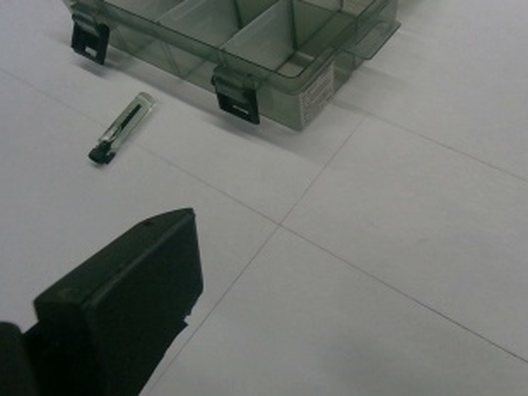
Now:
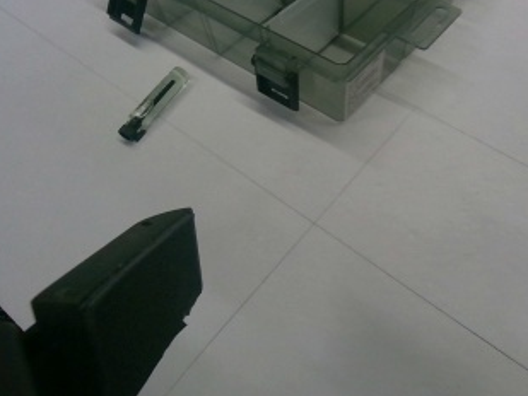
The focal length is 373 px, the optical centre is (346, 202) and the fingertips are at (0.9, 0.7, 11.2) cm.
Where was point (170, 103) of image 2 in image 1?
[137, 126]
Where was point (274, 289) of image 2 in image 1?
[245, 288]
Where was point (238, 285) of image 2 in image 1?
[211, 288]
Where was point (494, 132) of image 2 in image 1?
[441, 130]
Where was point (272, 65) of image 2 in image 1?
[230, 83]
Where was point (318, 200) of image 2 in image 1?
[282, 203]
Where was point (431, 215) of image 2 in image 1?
[389, 209]
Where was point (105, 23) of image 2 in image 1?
[69, 56]
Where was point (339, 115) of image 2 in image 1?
[296, 124]
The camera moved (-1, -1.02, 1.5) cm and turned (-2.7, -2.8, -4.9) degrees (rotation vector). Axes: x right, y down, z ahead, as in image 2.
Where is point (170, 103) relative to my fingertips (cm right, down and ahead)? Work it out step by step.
Same point in image 1: (137, 126)
Lens distortion: small
Corrected for the turn = (137, 126) rotated by (2.7, 2.8, 4.9) degrees = (166, 93)
Disparity in y = 93 - 103 = -10 px
Pixels from centre = 93 - 202 = -109 px
Depth = (focal length * move down - pixels from centre * move ahead) / disparity = (373 * (-1.02) - (-109) * 1.5) / (-10) = (-380.46 - (-163.5)) / (-10) = -216.96 / (-10) = 21.7 cm
Right of the camera = (x - centre x) * depth / focal length = (170 - 346) * 21.7 / 373 = -10.2 cm
Down from the camera = (y - centre y) * depth / focal length = (103 - 202) * 21.7 / 373 = -5.8 cm
Offset = (right, down, depth) - fingertips = (-10.2, -5.8, 21.7) - (0.9, 0.7, 11.2) = (-11.1, -6.5, 10.5) cm
Between the fingers? no
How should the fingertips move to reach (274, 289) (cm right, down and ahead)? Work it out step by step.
Same point in image 1: (245, 288)
Lens distortion: small
Corrected for the turn = (245, 288) rotated by (2.7, 2.8, 4.9) degrees = (259, 261)
Disparity in y = 261 - 289 = -28 px
Pixels from centre = 261 - 202 = 59 px
Depth = (focal length * move down - pixels from centre * move ahead) / disparity = (373 * (-1.02) - 59 * 1.5) / (-28) = (-380.46 - 88.5) / (-28) = -468.96 / (-28) = 16.7 cm
Right of the camera = (x - centre x) * depth / focal length = (274 - 346) * 16.7 / 373 = -3.2 cm
Down from the camera = (y - centre y) * depth / focal length = (289 - 202) * 16.7 / 373 = 3.9 cm
Offset = (right, down, depth) - fingertips = (-3.2, 3.9, 16.7) - (0.9, 0.7, 11.2) = (-4.1, 3.2, 5.5) cm
Between the fingers? no
